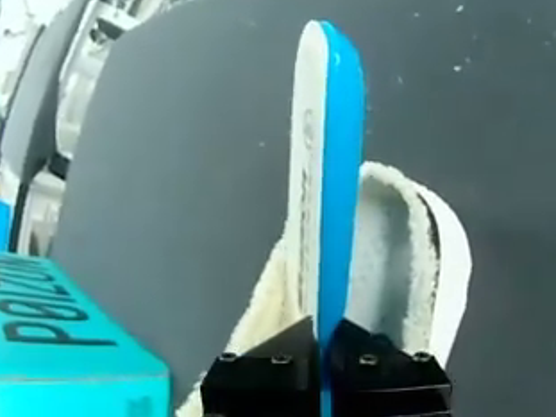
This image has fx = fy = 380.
Prompt: need distance the point at (140, 416) to the point at (31, 133)
(Unit: centimeters) Number only.
Response: 102.7

Prompt: Which of the two, the point at (8, 260) or the point at (419, 61), is further from the camera?
Response: point at (8, 260)

Prompt: how far is it the point at (419, 61) to the point at (174, 20)
(Unit: centimeters) Number only.
Response: 34.1

Prompt: What depth would a depth sensor at the camera report for the point at (174, 20) in centimeters? Number only.
Response: 41.4

